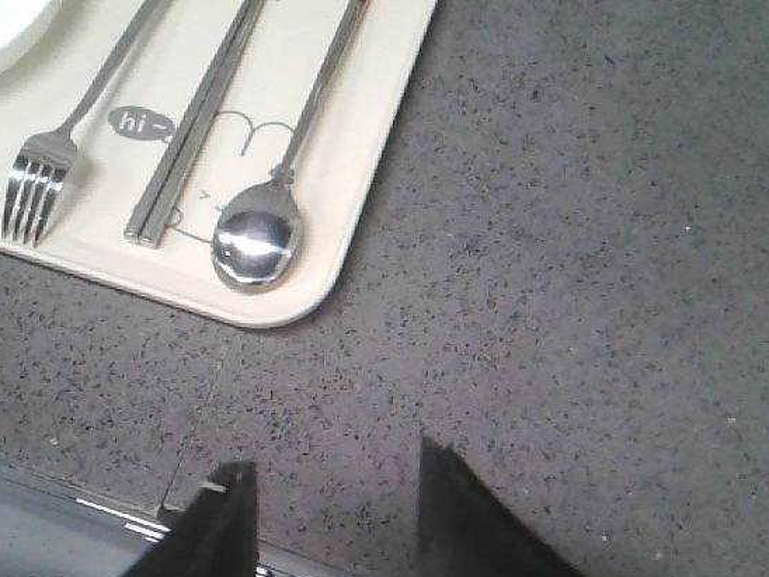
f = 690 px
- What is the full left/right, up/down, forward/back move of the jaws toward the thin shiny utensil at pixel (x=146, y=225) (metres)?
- Left: 0.08 m, up: 0.00 m and forward: 0.20 m.
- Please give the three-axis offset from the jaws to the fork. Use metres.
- Left: 0.13 m, up: 0.03 m and forward: 0.20 m.
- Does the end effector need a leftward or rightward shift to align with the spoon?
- Left.
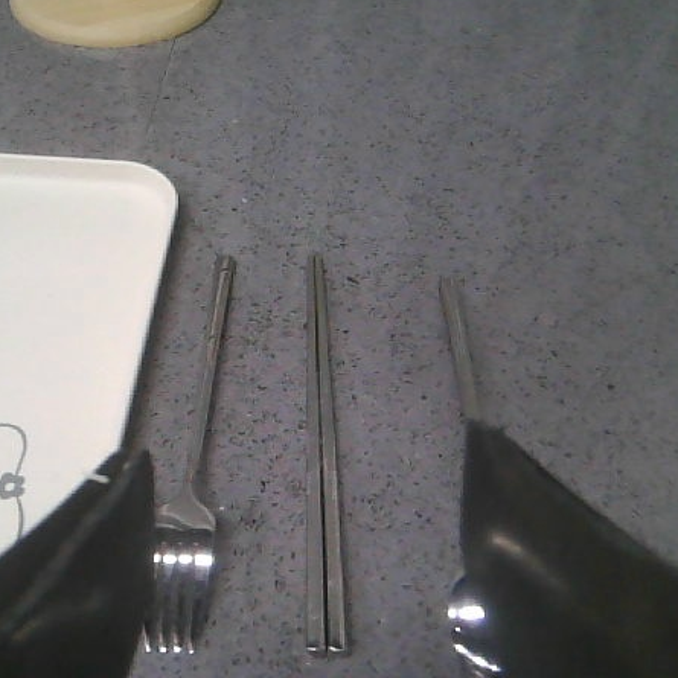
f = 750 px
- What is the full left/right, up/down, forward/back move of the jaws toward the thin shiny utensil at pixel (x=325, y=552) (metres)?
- Right: 0.01 m, down: 0.12 m and forward: 0.13 m.
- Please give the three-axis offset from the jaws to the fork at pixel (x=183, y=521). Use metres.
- Left: 0.05 m, down: 0.11 m and forward: 0.14 m.
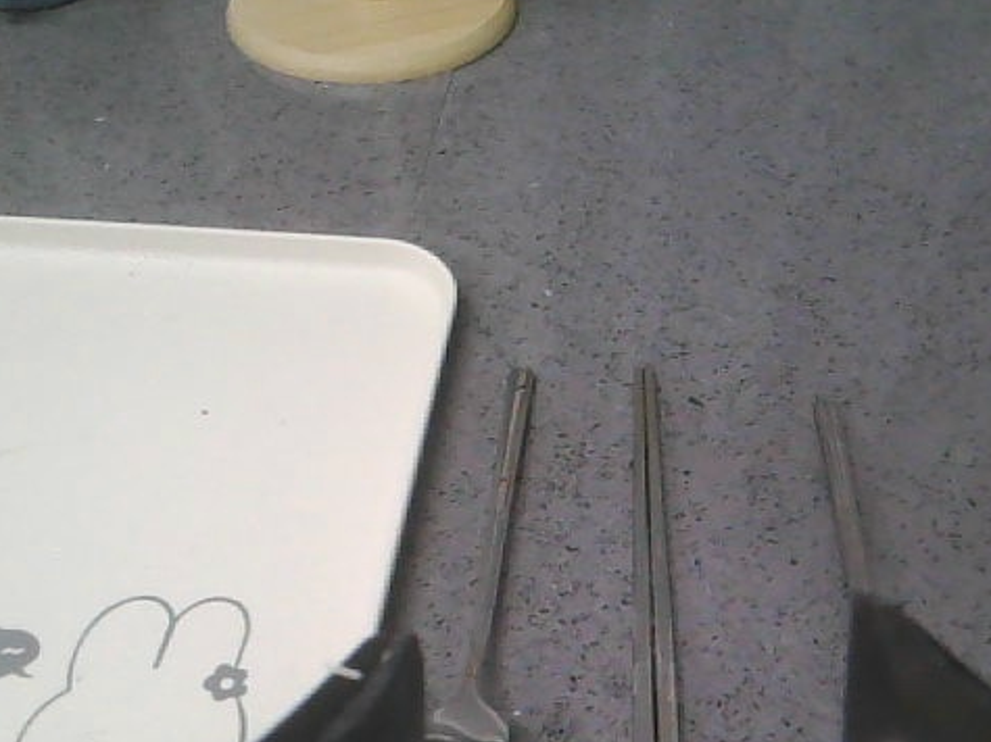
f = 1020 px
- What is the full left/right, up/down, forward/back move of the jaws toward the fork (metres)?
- Left: 0.05 m, down: 0.11 m and forward: 0.14 m.
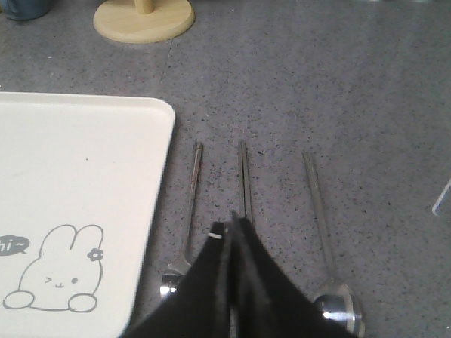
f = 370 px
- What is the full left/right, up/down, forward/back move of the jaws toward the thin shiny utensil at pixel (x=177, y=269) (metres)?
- Left: 0.04 m, down: 0.12 m and forward: 0.14 m.
